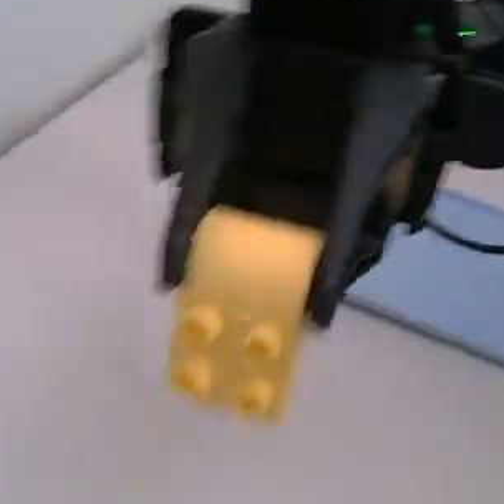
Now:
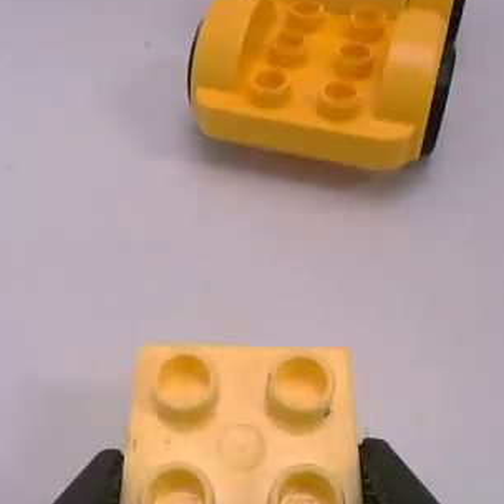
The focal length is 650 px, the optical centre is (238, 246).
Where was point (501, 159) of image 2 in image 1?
out of view
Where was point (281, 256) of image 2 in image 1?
out of view
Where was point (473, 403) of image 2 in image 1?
out of view
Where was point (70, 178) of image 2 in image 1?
out of view
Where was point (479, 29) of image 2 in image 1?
out of view
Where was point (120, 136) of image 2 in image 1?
out of view
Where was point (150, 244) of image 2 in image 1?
out of view
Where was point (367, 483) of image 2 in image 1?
on the gripper
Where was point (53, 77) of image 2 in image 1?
out of view
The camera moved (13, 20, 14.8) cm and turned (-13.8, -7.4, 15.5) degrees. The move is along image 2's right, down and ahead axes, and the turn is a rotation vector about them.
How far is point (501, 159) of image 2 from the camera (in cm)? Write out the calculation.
Same point in image 1: out of view, so can't triangulate
Depth: about 16.7 cm
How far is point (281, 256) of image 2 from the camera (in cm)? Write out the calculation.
Same point in image 1: out of view, so can't triangulate
Depth: about 14.9 cm
